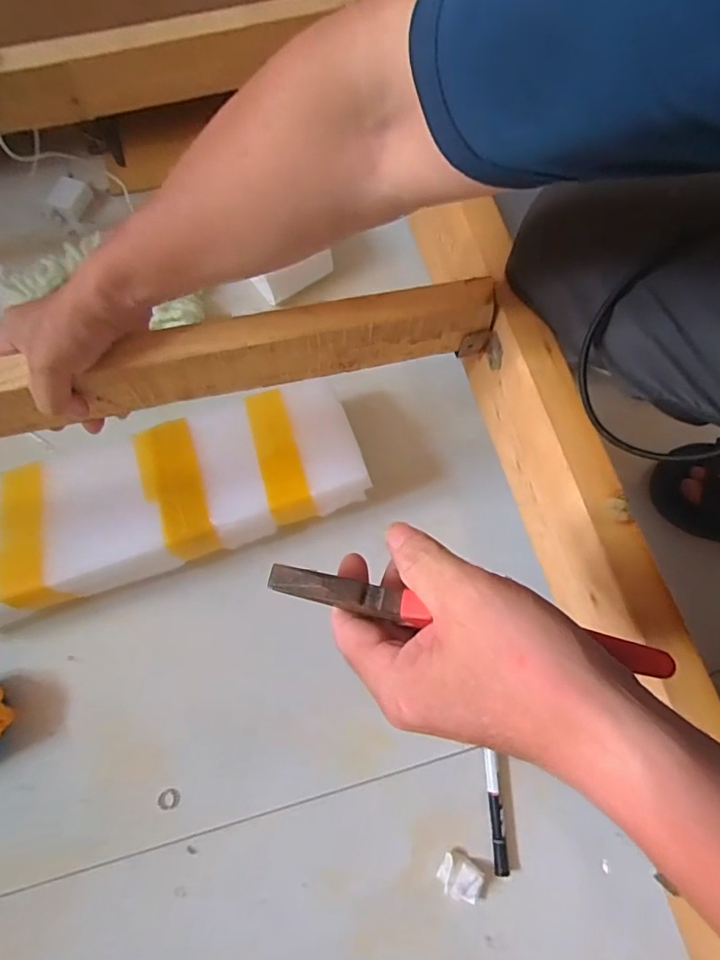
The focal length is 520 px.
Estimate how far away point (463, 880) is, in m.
0.541
